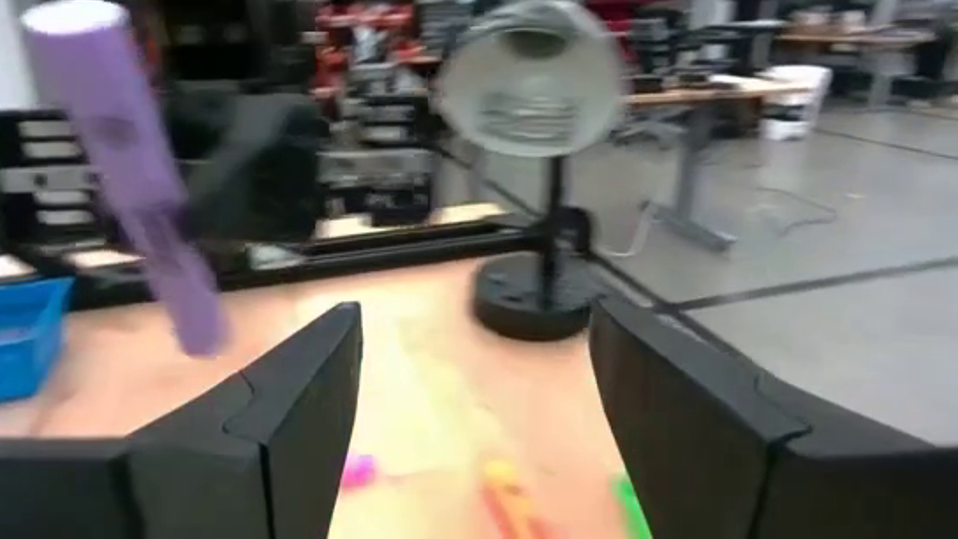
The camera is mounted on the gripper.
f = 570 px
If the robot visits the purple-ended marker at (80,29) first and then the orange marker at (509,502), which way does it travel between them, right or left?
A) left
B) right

B)

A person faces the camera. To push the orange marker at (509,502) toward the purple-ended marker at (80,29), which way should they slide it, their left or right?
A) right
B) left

A)

